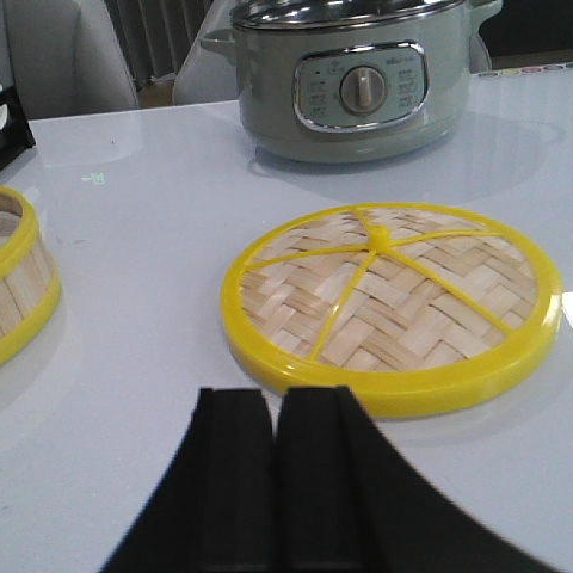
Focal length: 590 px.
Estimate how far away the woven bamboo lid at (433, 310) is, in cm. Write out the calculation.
Physical size ≈ 20.3 cm
Edges: (222, 310), (559, 310)
Apparent size = 559 - 222 = 337 px
Depth = focal length × physical size / apparent size = 590 × 20.3 / 337 = 35.5 cm
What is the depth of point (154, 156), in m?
0.689
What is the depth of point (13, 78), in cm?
101.9
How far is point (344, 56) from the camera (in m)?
0.510
